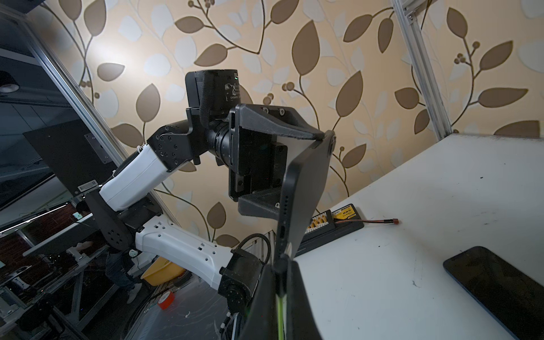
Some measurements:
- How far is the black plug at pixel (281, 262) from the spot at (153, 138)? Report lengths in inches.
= 11
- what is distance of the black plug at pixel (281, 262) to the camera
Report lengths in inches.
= 4
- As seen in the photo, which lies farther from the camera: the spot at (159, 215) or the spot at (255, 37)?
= spot at (255, 37)
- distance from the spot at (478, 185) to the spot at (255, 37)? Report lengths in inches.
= 27
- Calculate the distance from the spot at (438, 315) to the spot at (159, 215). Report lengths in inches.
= 20
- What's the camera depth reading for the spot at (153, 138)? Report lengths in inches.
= 11
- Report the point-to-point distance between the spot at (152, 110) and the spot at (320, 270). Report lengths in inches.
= 27
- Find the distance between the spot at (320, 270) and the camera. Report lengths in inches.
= 18
